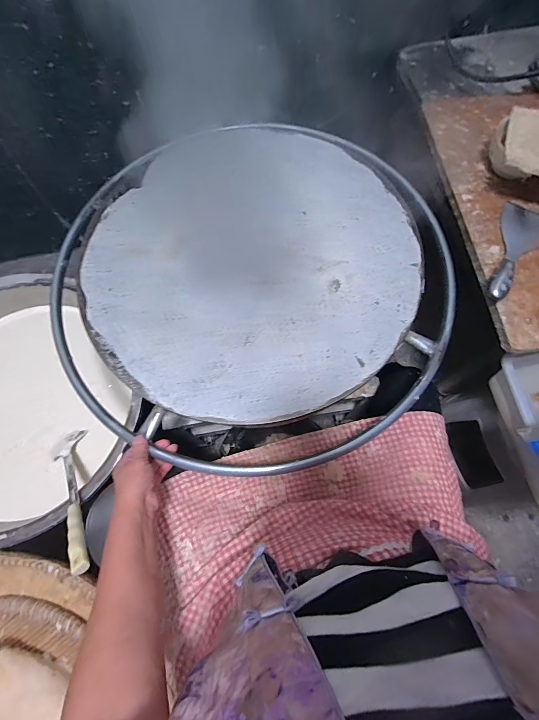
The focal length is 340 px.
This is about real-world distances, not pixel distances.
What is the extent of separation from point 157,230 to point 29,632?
698 mm

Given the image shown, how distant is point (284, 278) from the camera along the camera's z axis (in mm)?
570

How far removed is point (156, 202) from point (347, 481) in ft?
1.953

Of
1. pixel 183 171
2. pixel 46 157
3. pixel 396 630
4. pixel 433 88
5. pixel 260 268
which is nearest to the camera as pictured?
pixel 396 630

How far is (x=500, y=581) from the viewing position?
0.243 metres

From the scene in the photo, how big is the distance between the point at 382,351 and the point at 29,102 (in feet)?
3.298

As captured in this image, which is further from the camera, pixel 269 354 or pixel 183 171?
pixel 183 171

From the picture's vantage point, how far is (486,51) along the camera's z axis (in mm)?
824

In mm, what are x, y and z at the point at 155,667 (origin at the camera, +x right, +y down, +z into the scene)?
(-109, 294, 330)

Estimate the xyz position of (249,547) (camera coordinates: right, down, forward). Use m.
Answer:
(-0.029, 0.271, 0.500)

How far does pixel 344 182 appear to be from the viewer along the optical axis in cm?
63.6

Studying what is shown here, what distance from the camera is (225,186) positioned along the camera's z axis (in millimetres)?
625

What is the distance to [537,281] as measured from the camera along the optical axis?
579 millimetres

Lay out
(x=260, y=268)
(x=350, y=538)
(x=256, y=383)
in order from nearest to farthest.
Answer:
(x=350, y=538)
(x=256, y=383)
(x=260, y=268)

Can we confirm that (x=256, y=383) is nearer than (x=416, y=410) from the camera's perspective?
Yes

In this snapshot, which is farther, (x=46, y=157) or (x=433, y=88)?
(x=46, y=157)

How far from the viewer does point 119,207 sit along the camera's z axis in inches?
24.71

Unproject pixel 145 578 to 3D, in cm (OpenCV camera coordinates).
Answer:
(-13.9, 24.5, 38.7)

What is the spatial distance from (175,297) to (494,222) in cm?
58.2

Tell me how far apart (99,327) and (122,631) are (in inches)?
15.85

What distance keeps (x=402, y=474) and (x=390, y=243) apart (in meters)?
0.383

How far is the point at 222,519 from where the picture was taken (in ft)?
1.780

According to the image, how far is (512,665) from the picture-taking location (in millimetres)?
191
